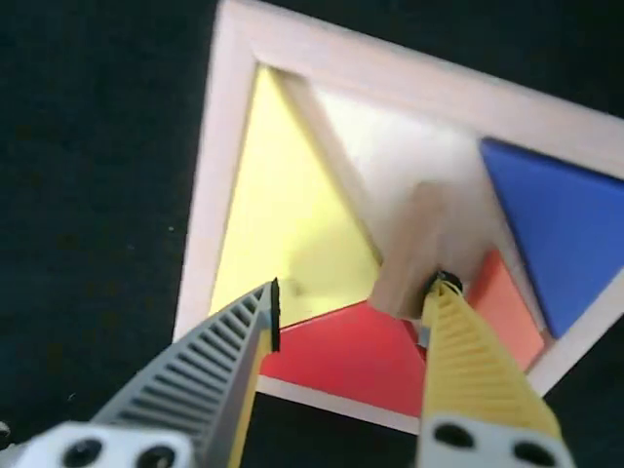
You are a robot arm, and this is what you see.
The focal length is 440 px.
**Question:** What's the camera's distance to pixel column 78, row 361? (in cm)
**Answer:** about 17.4 cm

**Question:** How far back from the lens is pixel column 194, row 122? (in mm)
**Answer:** about 115 mm

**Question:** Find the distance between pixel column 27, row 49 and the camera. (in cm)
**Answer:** about 11.1 cm

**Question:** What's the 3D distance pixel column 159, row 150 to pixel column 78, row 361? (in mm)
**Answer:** about 103 mm

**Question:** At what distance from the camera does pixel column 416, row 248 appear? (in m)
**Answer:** about 0.116 m

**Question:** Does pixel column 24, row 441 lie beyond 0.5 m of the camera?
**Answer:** nope

